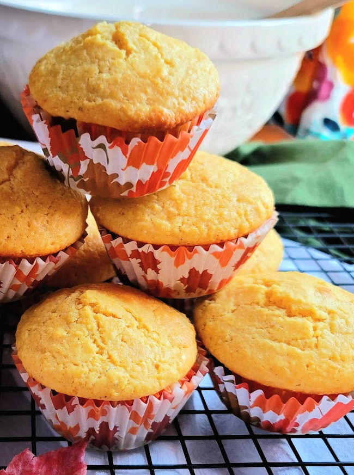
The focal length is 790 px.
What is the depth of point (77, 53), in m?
0.293
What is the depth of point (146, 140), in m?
0.293
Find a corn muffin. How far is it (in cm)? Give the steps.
Location: (121, 108)
Endpoints: (31, 122), (217, 93)
Span in pixels = √((217 − 31)² + (122 − 93)²) = 188 px
Physical span ≈ 7.1 cm
Distance = focal length × physical span ÷ span in pixels = 790 × 7.1 ÷ 188 = 29.8 cm
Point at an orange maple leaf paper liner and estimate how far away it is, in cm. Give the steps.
Location: (115, 414)
Endpoints: (44, 416), (183, 405)
Span in pixels = √((183 − 44)² + (416 − 405)²) = 139 px
Physical span ≈ 5.3 cm
Distance = focal length × physical span ÷ span in pixels = 790 × 5.3 ÷ 139 = 30.1 cm
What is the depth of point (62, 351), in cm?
28.8
